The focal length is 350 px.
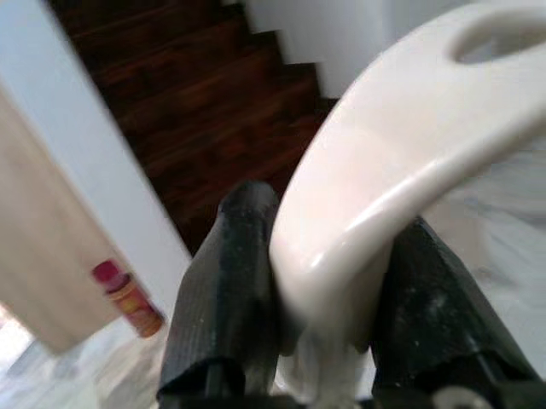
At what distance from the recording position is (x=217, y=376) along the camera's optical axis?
7.8 centimetres

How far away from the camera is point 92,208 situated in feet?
2.78

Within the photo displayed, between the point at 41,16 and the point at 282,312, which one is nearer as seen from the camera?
the point at 282,312

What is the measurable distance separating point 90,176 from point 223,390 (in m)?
0.87

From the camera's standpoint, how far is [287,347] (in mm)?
69

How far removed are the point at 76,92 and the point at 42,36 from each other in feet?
0.45

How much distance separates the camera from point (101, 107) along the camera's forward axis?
0.82 meters

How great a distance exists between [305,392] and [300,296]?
0.084 feet

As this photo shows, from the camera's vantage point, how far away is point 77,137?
0.81 m

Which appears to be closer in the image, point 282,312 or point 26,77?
point 282,312

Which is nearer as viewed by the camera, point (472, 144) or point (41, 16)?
point (472, 144)

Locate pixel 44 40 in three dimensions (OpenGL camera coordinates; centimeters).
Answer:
(-51.6, 36.0, -78.0)

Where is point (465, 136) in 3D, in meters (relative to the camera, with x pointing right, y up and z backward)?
(0.039, 0.013, -0.071)

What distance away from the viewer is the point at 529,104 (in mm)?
64

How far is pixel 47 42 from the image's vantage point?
0.78 metres

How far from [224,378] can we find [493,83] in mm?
85

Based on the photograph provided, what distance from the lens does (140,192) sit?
0.89m

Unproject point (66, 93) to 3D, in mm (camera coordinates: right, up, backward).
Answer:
(-477, 245, -793)

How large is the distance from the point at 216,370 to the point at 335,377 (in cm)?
2.7

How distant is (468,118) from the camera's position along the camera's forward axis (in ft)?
0.23
